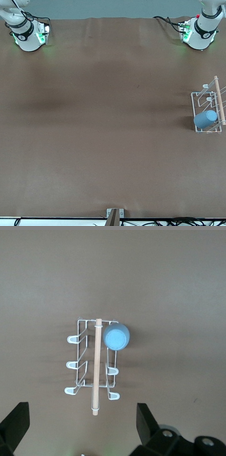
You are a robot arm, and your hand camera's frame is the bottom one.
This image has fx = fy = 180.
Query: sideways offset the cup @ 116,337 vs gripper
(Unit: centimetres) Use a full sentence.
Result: In the left-right direction, the cup @ 116,337 is displaced from the claw by 6.5 cm right.
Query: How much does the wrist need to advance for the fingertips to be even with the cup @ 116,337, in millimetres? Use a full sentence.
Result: The forward distance from the fingertips along the gripper's axis to the cup @ 116,337 is 293 mm.
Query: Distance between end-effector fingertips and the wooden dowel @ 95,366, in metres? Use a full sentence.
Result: The wooden dowel @ 95,366 lies roughly 0.288 m from the fingertips.
